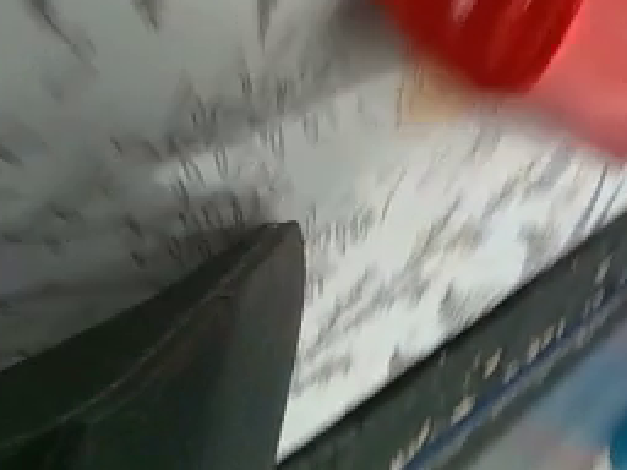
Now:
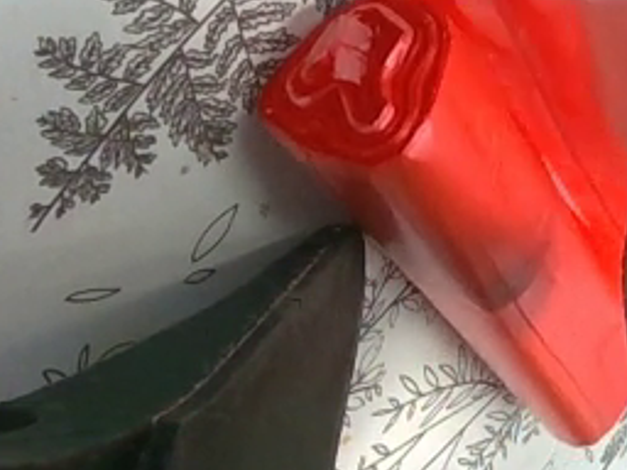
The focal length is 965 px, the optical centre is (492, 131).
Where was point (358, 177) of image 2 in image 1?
moved
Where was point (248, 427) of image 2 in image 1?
on the gripper
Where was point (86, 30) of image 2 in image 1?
out of view
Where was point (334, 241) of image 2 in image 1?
on the gripper
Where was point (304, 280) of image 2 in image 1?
on the gripper
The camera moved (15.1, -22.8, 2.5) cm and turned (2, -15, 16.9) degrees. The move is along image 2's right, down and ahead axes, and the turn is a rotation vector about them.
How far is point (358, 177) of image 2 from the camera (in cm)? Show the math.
Same point in image 1: it moved, so can't triangulate
Depth ≈ 12.5 cm
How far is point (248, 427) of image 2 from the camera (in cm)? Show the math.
Same point in image 1: it moves with the camera, so can't triangulate
Depth ≈ 8.9 cm
